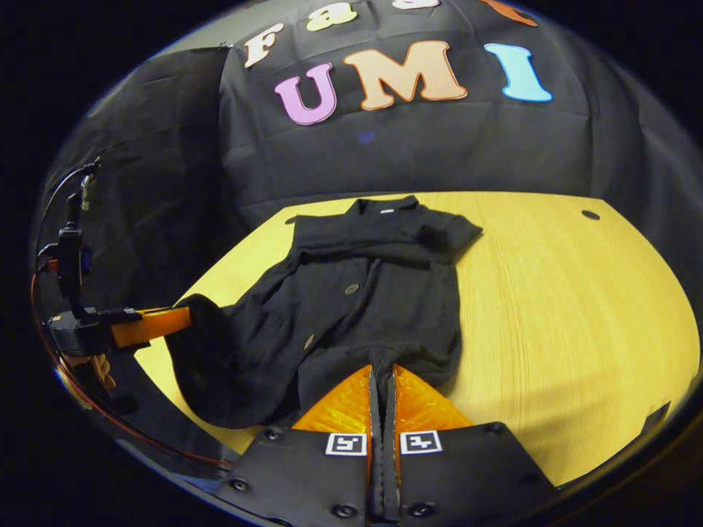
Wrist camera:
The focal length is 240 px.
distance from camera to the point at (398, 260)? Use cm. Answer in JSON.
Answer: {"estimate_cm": 37.0}
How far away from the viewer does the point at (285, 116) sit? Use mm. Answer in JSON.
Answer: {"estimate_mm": 775}
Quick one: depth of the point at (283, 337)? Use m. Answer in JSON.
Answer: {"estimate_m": 0.285}
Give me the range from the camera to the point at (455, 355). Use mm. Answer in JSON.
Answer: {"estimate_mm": 211}
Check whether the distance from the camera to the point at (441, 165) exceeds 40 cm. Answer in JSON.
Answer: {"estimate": true}
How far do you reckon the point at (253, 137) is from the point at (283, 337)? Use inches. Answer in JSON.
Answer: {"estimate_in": 39.8}
